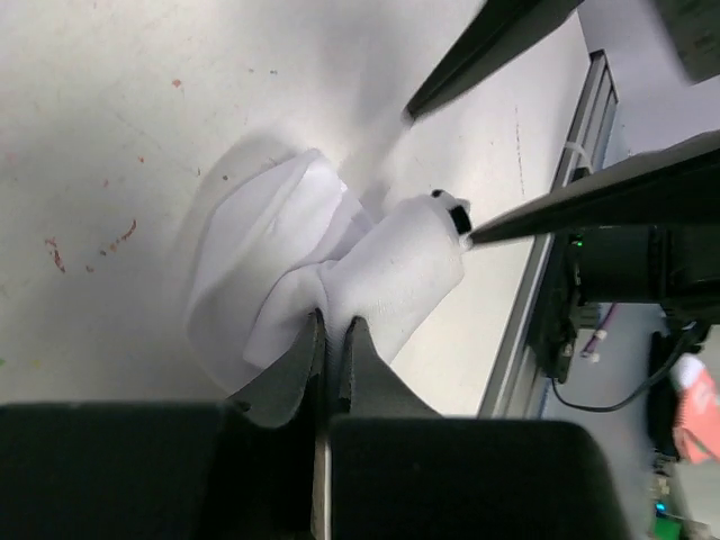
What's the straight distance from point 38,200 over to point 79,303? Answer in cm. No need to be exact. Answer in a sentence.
My estimate is 3 centimetres.
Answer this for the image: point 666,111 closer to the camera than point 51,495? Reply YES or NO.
NO.
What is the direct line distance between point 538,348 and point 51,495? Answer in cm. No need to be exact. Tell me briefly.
approx 33 centimetres
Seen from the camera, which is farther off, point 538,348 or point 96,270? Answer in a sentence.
Point 538,348 is the more distant one.
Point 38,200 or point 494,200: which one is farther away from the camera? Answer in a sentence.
Point 494,200 lies farther out.
